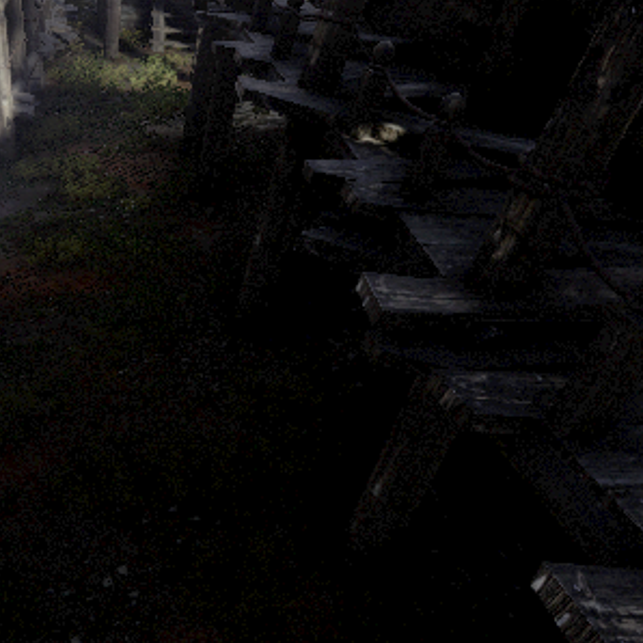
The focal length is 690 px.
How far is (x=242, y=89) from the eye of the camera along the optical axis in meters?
7.92

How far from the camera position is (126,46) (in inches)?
887

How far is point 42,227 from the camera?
12617mm

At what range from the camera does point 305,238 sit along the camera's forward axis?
19.7ft

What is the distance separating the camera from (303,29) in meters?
10.9

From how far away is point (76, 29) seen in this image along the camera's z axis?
23500 millimetres

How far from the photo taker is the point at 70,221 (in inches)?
503
